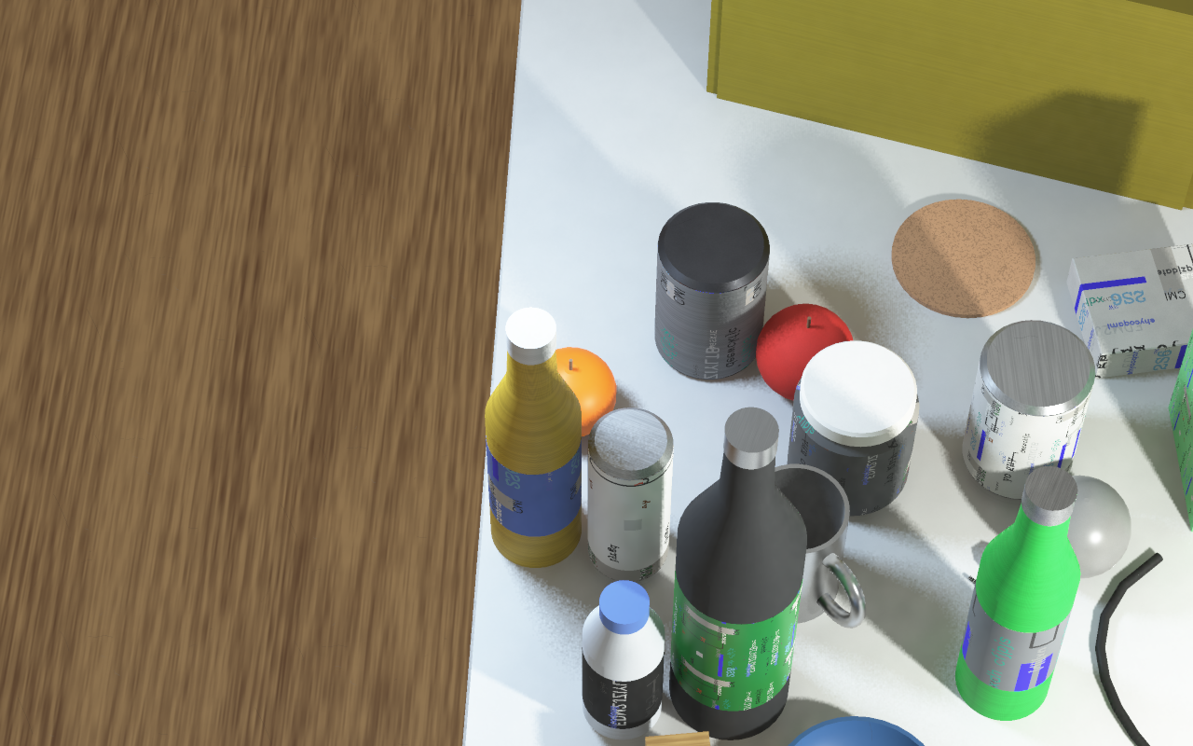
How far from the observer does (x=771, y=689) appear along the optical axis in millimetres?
1752

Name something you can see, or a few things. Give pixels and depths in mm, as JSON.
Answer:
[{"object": "coaster", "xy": [963, 258], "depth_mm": 1998}, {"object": "bottle", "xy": [1021, 603], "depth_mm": 1682}]

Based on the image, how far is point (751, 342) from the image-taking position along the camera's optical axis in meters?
1.926

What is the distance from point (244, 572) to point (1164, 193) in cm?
108.6

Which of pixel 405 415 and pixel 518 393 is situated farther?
pixel 405 415

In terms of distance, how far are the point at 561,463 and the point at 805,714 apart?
225 millimetres

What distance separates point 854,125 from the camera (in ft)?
6.762

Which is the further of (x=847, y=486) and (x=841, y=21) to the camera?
(x=841, y=21)

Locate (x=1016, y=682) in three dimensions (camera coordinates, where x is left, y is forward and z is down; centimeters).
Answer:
(-25.9, 175.6, 19.1)

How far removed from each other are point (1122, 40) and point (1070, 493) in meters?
0.414

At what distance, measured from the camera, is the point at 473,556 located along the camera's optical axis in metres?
2.754

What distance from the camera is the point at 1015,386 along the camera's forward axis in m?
1.810

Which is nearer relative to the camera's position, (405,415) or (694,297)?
(694,297)

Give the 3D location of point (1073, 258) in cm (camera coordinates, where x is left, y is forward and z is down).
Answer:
(-33.0, 196.7, -7.9)

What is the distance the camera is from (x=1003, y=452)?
1847 millimetres

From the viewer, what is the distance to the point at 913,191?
6.679 ft

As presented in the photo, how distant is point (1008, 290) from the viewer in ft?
6.504

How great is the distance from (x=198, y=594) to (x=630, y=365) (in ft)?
2.965
